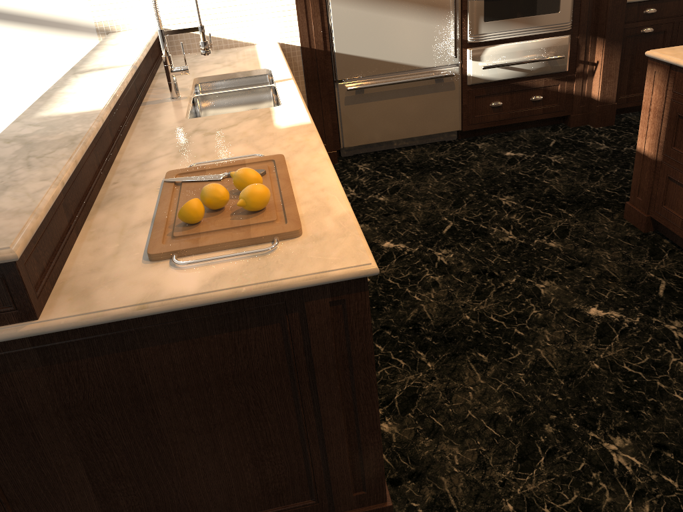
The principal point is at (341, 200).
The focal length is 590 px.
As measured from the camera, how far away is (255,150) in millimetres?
2069

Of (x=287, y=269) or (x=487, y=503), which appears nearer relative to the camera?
(x=287, y=269)

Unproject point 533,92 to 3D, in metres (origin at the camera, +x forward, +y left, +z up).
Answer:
(4.35, -1.42, 0.80)

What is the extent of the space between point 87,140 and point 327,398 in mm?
1039

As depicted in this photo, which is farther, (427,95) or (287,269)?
(427,95)

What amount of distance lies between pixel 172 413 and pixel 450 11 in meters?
3.31

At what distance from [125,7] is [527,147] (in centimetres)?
285

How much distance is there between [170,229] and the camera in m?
1.55

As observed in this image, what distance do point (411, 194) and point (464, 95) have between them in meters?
1.01

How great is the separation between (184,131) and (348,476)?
142 cm

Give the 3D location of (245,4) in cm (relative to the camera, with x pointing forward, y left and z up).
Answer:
(374, 61, 124)

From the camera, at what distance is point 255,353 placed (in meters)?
1.42

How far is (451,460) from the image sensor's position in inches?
75.4

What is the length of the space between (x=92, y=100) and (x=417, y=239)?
178 cm

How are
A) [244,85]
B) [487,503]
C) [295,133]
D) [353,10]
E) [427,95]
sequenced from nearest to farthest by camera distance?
[487,503]
[295,133]
[244,85]
[353,10]
[427,95]

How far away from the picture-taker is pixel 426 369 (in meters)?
2.30

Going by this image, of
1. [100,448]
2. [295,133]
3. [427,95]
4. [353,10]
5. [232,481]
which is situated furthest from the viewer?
[427,95]

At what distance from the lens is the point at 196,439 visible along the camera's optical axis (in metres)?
1.50

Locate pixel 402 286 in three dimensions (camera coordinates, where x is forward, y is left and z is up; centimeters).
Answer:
(282, -29, -41)

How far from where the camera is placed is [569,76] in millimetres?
4336

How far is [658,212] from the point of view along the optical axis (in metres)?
2.94

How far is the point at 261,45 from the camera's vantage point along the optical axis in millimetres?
3808

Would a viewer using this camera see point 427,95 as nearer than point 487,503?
No
